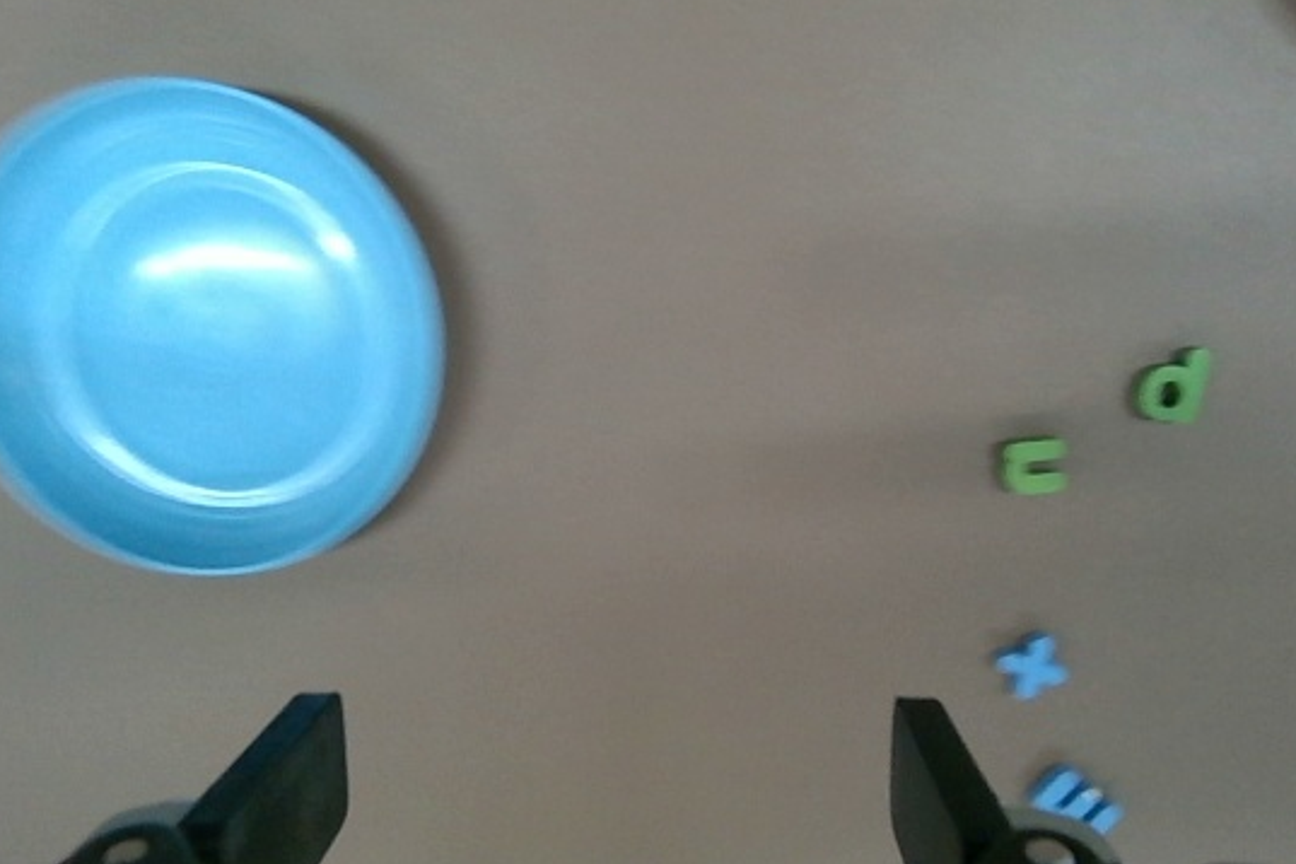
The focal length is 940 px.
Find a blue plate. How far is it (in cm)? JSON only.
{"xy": [189, 319], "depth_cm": 39.0}
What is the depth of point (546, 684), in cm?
42.3
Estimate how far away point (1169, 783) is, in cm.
43.2
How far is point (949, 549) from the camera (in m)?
0.412
